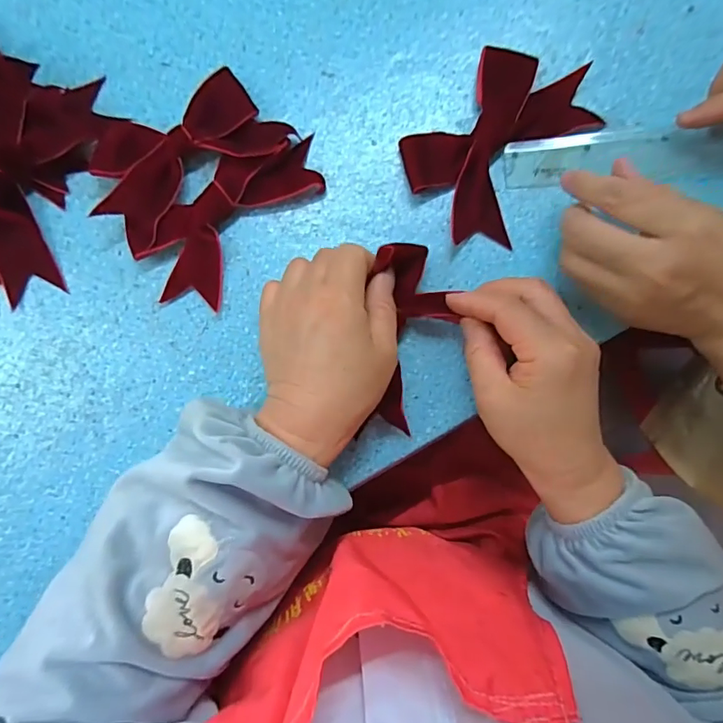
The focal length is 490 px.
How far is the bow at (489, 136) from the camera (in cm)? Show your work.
Edges: (588, 63), (453, 243)
Real span ≈ 15.3 cm
Span in the image = √((588 − 453)² + (243 − 63)²) = 225 px
Depth = focal length × real span ÷ span in the image = 490 × 15.3 ÷ 225 = 33.3 cm
